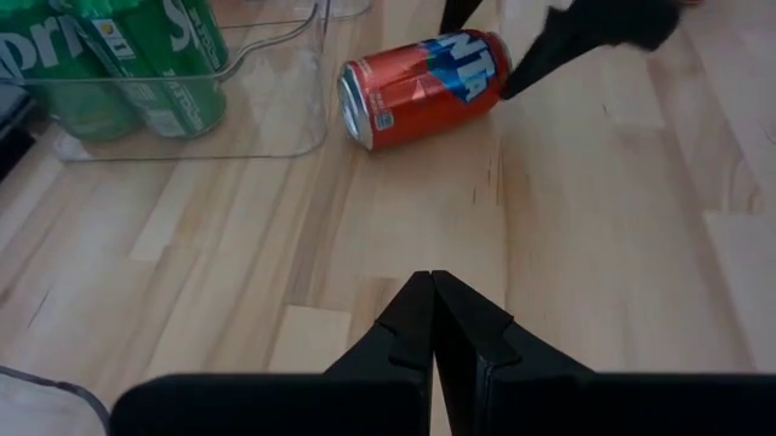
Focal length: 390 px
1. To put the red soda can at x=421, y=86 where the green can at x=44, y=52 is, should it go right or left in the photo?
left
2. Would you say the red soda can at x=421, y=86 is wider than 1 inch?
Yep.
